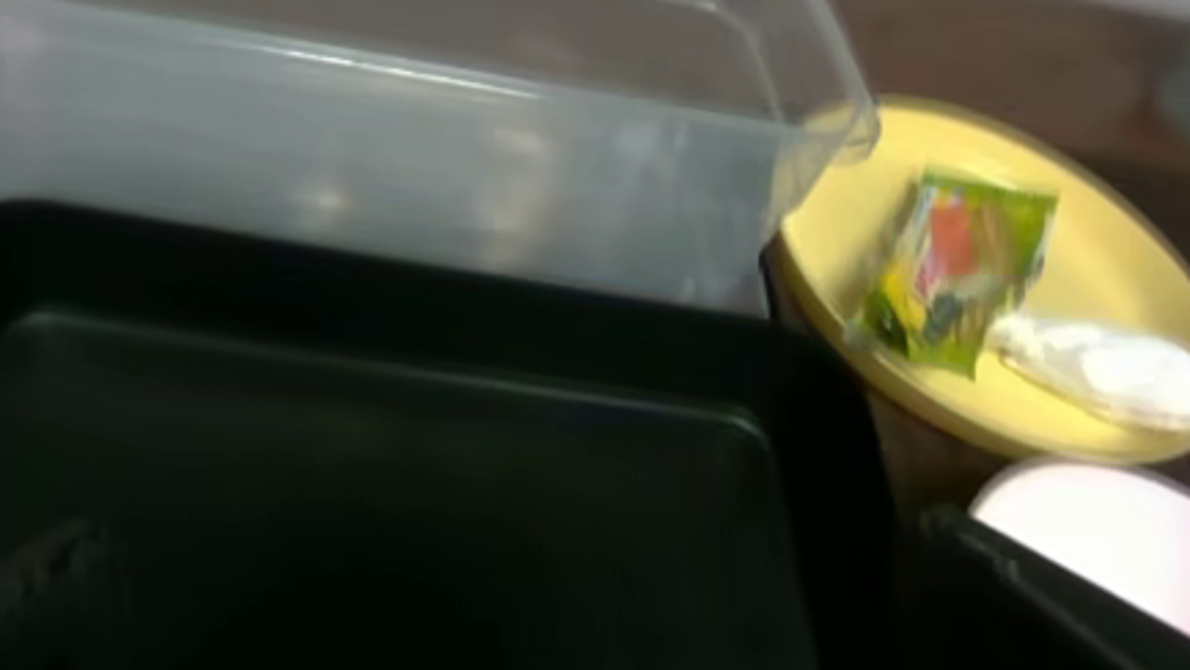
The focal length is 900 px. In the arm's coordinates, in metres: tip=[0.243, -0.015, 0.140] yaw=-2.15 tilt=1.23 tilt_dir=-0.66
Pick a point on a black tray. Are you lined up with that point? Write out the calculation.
Black tray: at (485, 503)
Where the gripper would land if lowered straight down: below the image
Offset right in the image ~ 0.028 m
Offset up in the image ~ 0.083 m
Image right, in the arm's axes = (cos(yaw), sin(yaw)) = (cos(-2.15), sin(-2.15)) = (-0.547, -0.837)
Image up, in the arm's axes = (-sin(yaw), cos(yaw)) = (0.837, -0.547)
Move = offset right * image right + offset up * image up = 0.028 * (-0.547, -0.837) + 0.083 * (0.837, -0.547) = (0.054, -0.069) m
New position = tip + move = (0.243, -0.015) + (0.054, -0.069) = (0.297, -0.084) m
Distance to move = sqrt(0.054**2 + (-0.069)**2) = 0.088 m
Lined up (within 0.02 m)? 0.088 >= 0.02, so no
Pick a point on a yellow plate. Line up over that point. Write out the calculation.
Yellow plate: at (1114, 281)
Where the gripper would land if lowered straight down: below the image
Offset right in the image ~ 0.296 m
Offset up in the image ~ 0.210 m
Image right, in the arm's axes = (cos(yaw), sin(yaw)) = (cos(-2.15), sin(-2.15)) = (-0.547, -0.837)
Image up, in the arm's axes = (-sin(yaw), cos(yaw)) = (0.837, -0.547)
Move = offset right * image right + offset up * image up = 0.296 * (-0.547, -0.837) + 0.210 * (0.837, -0.547) = (0.014, -0.363) m
New position = tip + move = (0.243, -0.015) + (0.014, -0.363) = (0.257, -0.378) m
Distance to move = sqrt(0.014**2 + (-0.363)**2) = 0.363 m
Lined up already (within 0.02 m)? 0.363 >= 0.02, so no
